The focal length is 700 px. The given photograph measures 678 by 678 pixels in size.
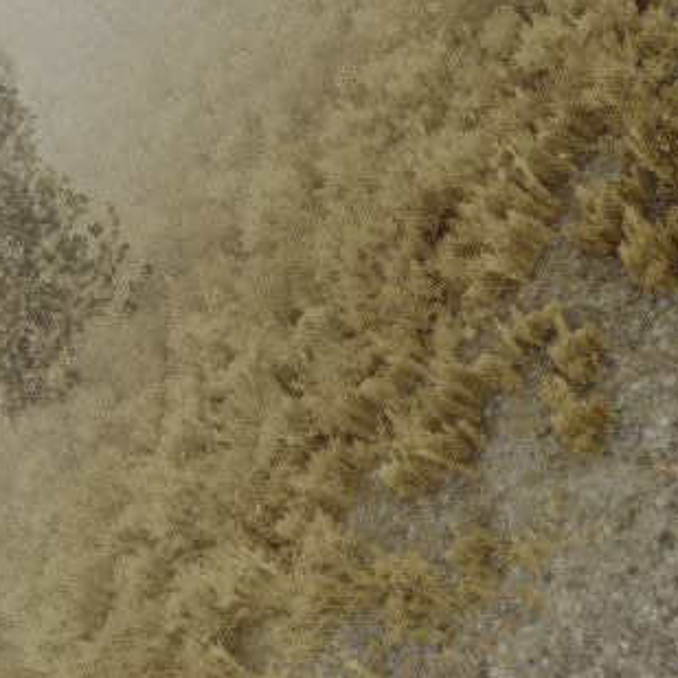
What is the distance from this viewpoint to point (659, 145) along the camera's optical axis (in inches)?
148

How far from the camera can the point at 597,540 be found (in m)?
3.32

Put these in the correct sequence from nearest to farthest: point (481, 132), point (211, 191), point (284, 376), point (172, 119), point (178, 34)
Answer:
point (481, 132) → point (284, 376) → point (211, 191) → point (172, 119) → point (178, 34)

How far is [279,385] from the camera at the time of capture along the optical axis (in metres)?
6.39

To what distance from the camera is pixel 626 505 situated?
3.32 m

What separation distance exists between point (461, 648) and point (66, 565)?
4823 millimetres

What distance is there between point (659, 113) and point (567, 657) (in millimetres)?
2845

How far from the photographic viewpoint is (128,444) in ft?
25.6

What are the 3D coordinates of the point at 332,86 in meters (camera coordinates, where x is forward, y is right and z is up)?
(8.57, -0.08, 2.98)

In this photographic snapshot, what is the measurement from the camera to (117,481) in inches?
245

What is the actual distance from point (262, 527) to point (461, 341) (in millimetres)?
1942

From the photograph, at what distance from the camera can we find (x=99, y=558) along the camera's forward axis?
6328 millimetres

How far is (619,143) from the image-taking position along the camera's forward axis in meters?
3.86

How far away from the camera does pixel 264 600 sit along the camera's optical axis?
4689 mm

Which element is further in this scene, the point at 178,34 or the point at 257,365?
the point at 178,34

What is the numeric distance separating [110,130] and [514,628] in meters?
15.6

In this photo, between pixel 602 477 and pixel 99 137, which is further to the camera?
pixel 99 137

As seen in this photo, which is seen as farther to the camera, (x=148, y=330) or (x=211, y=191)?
(x=211, y=191)

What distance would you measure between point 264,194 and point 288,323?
7.06 feet

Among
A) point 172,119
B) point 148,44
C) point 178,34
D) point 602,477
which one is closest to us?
point 602,477

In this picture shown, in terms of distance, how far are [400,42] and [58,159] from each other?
1259cm

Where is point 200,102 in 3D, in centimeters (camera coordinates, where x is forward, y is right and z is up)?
(1260, -243, 411)

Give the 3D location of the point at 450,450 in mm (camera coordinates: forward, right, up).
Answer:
(4125, 662, -674)
